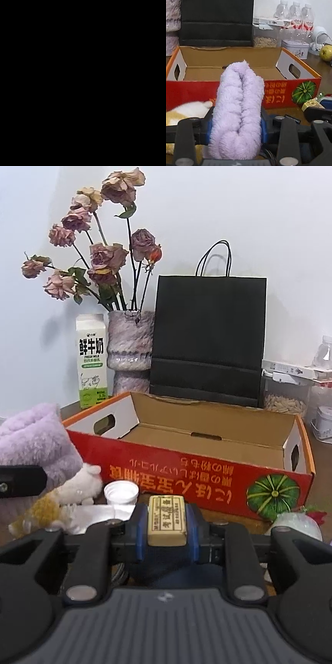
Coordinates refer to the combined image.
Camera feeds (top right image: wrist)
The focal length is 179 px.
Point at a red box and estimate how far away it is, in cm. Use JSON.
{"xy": [192, 91], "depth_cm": 31.6}
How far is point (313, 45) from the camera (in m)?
0.78
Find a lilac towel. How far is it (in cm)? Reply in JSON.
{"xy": [238, 110], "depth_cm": 12.1}
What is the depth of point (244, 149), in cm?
9.8
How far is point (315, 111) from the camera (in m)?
0.17
